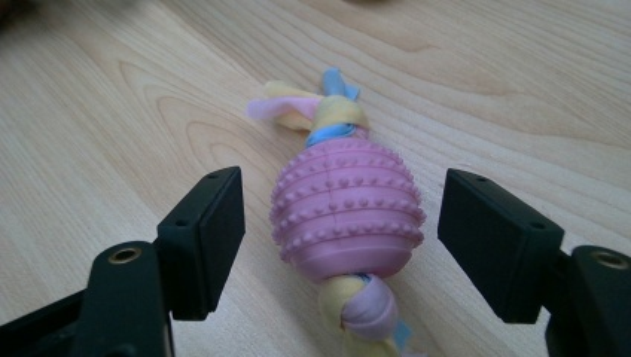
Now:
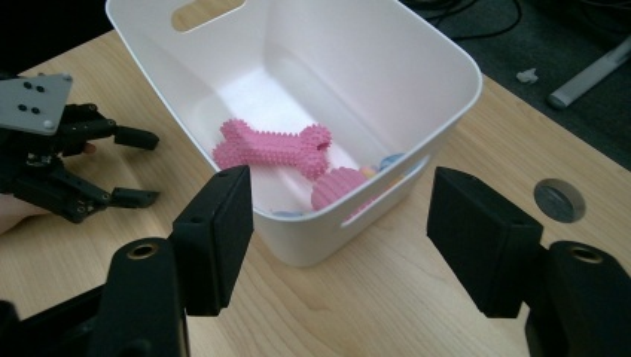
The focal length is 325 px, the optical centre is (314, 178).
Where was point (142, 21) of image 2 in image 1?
out of view
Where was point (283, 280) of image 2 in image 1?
[357, 28]
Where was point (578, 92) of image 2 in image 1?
out of view
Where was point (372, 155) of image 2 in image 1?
out of view
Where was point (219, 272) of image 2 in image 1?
on the gripper
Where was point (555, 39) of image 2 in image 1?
out of view
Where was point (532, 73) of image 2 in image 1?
out of view
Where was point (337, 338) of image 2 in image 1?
[458, 75]
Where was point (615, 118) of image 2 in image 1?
out of view
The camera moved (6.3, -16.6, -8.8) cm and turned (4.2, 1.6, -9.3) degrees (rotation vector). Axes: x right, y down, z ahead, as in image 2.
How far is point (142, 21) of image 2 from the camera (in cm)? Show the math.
Match in image 1: out of view, so can't triangulate
Depth by eye ≈ 28.3 cm
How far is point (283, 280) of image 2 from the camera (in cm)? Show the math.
Match in image 1: (357, 28)
Lens distortion: small
With the camera's turn undone = (357, 28) rotated by (-4.2, -1.6, 9.3) degrees = (368, 64)
Parallax in y = 64 - 280 = -216 px
Pixels from centre = 64 - 178 = -114 px
Depth = (focal length · move down - pixels from centre · move ahead) / parallax = (325 · (-16.6) - (-114) · (-8.8)) / (-216) = (-5395 - 1003.2) / (-216) = -6398.2 / (-216) = 29.6 cm
